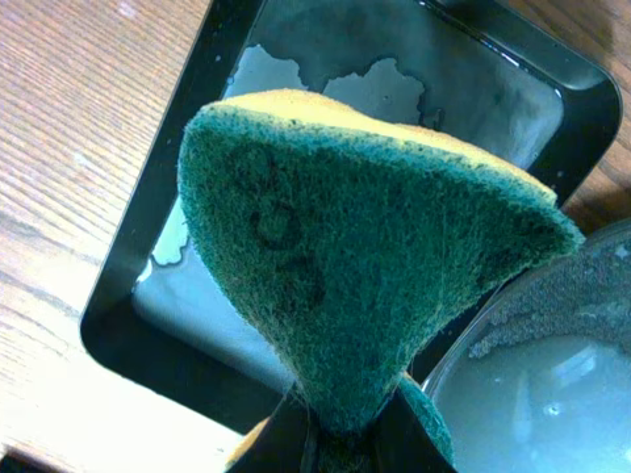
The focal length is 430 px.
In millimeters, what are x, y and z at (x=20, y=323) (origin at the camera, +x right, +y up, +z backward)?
(-207, -61, -311)

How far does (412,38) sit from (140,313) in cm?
24.0

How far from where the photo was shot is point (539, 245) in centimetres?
6.5

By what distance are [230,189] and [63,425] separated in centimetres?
35.8

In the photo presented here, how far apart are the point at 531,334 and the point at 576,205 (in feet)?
0.274

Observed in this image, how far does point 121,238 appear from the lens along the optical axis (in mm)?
239

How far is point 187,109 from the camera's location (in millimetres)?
221

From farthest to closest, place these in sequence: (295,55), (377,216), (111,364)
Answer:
1. (111,364)
2. (295,55)
3. (377,216)

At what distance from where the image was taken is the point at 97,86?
0.250 meters

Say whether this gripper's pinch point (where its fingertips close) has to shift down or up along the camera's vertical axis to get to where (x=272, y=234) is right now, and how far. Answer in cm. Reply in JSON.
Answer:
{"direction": "up", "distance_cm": 3.4}

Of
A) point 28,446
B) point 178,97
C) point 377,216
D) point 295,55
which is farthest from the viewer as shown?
point 28,446

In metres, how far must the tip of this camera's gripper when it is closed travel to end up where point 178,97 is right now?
0.167

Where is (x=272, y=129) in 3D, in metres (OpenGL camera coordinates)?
(-0.006, 0.016, -0.063)

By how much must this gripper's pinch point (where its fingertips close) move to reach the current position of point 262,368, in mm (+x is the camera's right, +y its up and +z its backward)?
(-42, -57, -203)

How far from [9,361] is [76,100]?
20.2 centimetres

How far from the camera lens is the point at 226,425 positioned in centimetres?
26.7

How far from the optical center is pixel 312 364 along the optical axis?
73mm

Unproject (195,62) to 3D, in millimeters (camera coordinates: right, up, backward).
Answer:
(-56, 82, -204)

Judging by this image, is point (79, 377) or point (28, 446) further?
point (28, 446)

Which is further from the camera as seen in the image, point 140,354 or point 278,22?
point 140,354

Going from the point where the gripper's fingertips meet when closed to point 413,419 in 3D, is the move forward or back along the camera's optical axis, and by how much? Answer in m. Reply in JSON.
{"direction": "back", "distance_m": 0.028}

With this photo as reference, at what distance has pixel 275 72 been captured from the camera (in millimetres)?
235

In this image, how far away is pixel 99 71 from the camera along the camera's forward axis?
0.247 meters

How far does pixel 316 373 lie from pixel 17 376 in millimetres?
345

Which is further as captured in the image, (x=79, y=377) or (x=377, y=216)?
(x=79, y=377)

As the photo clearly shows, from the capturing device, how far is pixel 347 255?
66mm

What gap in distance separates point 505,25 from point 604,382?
0.230 meters
